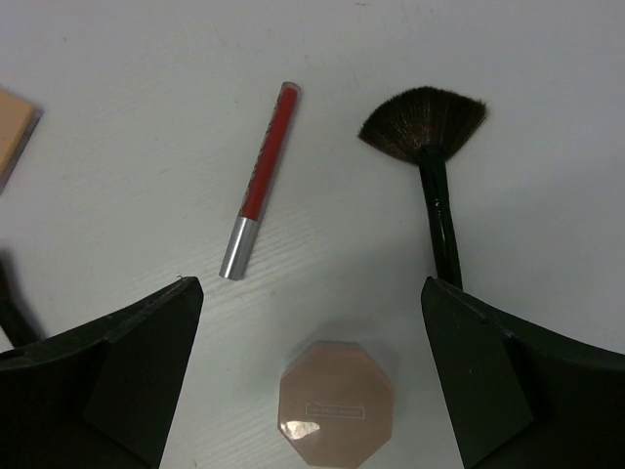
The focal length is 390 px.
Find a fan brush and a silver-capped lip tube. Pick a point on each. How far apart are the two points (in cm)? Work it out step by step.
Fan brush: pixel (430, 147), depth ~ 24.0 cm
Silver-capped lip tube: pixel (259, 195), depth ~ 24.0 cm
Gap in the image plane ~ 11.1 cm
Depth gap = 24.0 - 24.0 = 0.0 cm
Straight-line distance = sqrt(gap in the image plane**2 + depth gap**2) = sqrt(11.1**2 + 0.0**2) = 11.1 cm
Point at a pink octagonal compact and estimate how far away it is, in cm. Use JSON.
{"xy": [337, 405], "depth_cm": 20.7}
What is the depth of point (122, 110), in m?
0.260
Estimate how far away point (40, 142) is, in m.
0.260
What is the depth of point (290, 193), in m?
0.249
